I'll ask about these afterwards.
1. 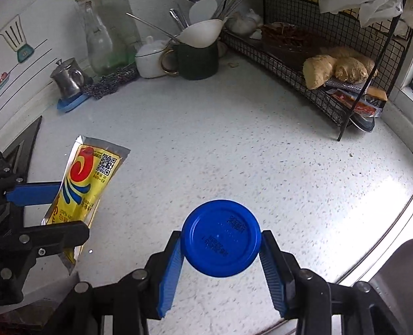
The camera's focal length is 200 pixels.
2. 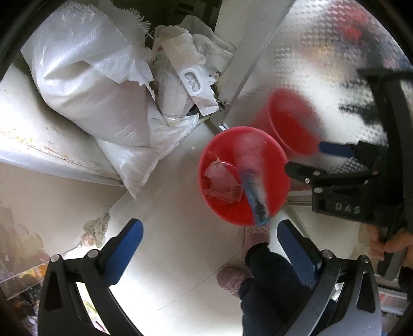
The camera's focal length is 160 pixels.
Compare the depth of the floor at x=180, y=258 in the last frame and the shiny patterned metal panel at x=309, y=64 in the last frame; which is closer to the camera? The shiny patterned metal panel.
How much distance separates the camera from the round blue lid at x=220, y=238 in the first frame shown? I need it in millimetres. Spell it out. One hundred three millimetres.
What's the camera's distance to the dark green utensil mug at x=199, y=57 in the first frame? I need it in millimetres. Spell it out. Three hundred thirty-seven millimetres.
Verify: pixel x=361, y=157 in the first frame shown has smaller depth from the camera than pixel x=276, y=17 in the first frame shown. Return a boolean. True
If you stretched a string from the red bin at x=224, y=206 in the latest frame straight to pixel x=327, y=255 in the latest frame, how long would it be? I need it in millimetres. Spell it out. Four hundred ten millimetres.
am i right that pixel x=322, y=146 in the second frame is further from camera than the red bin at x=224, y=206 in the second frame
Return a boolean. False
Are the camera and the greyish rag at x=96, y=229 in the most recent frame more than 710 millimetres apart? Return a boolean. False
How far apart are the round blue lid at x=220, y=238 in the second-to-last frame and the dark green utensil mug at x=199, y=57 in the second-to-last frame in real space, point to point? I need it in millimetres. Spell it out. Three hundred thirty-nine millimetres.
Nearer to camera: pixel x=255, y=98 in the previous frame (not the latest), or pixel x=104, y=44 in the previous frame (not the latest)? Pixel x=255, y=98 in the previous frame (not the latest).
